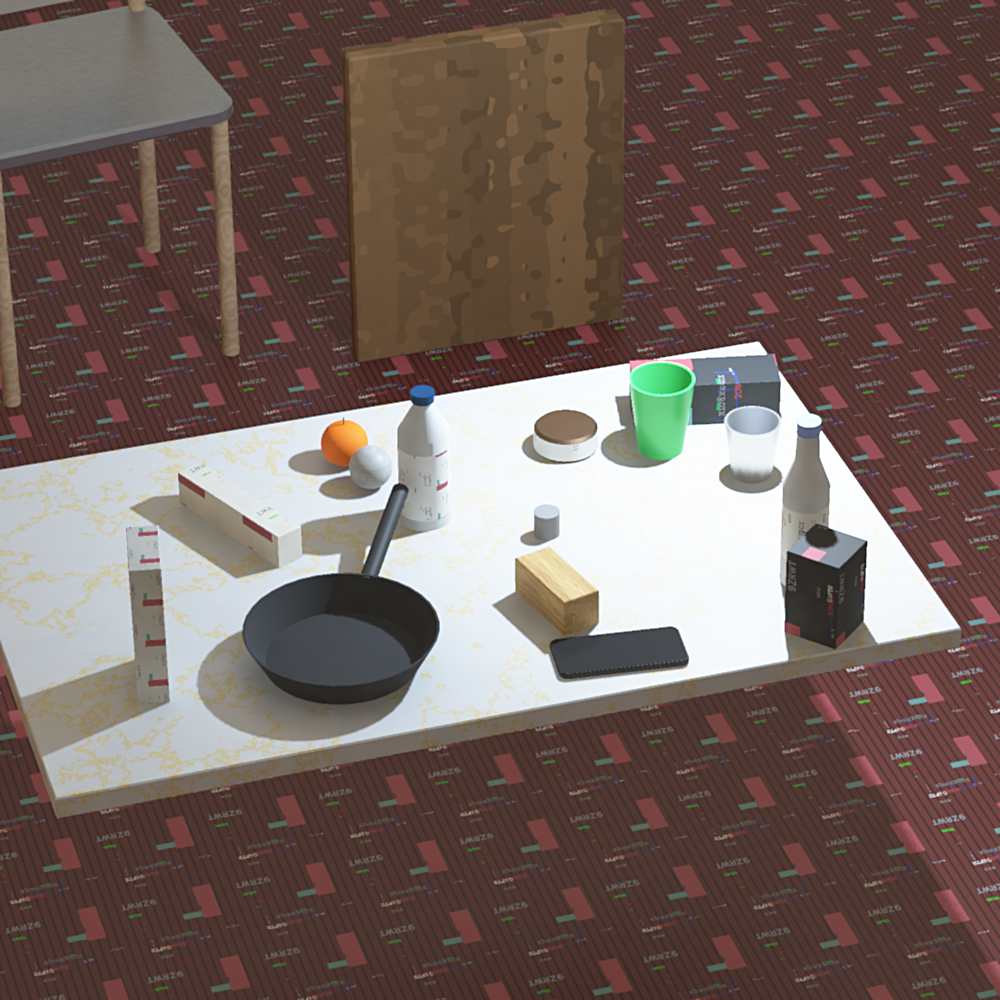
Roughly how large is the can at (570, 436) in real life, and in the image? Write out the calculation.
Actual size ≈ 8.4 cm
Edge pixels: (533, 436), (597, 436)
Apparent size = 597 - 533 = 64 px
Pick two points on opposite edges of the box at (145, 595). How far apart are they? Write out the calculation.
Actual size ≈ 21.4 cm
Edge pixels: (141, 526), (153, 702)
Apparent size = √((153 - 141)² + (702 - 526)²) = 176 px
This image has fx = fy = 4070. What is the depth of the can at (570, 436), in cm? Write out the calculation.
Distance = focal length · actual size / apparent size = 4070 · 8.4 / 64 = 534.2 cm
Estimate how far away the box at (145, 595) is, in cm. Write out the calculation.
Distance = focal length · actual size / apparent size = 4070 · 21.4 / 176 = 494.9 cm
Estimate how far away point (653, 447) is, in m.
5.314
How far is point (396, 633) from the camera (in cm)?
499.3
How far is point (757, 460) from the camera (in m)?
5.251
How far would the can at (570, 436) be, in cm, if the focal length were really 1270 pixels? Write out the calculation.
Distance = focal length · actual size / apparent size = 1270 · 8.4 / 64 = 166.7 cm
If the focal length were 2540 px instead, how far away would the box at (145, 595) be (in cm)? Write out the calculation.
Distance = focal length · actual size / apparent size = 2540 · 21.4 / 176 = 308.8 cm
